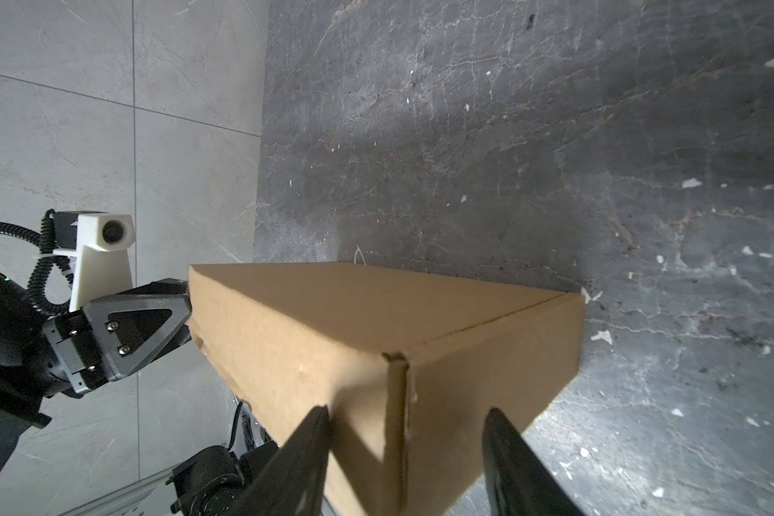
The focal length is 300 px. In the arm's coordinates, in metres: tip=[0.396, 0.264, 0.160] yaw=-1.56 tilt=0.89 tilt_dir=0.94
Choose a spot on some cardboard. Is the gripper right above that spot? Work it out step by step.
Cardboard: at (414, 350)
Where the gripper would land: (403, 421)
Offset right in the picture ≈ 0.010 m
Offset up in the picture ≈ 0.024 m
Picture right, in the arm's axes = (cos(yaw), sin(yaw)) = (cos(-1.56), sin(-1.56)) = (0.011, -1.000)
Picture up, in the arm's axes = (-sin(yaw), cos(yaw)) = (1.000, 0.011)
Move = offset right * picture right + offset up * picture up = 0.010 * (0.011, -1.000) + 0.024 * (1.000, 0.011) = (0.024, -0.010) m
Target = tip + move = (0.396, 0.264) + (0.024, -0.010) = (0.420, 0.254) m
Distance to move = sqrt(0.024^2 + (-0.010)^2) = 0.026 m
Lined up (within 0.02 m)? 0.026 >= 0.02, so no
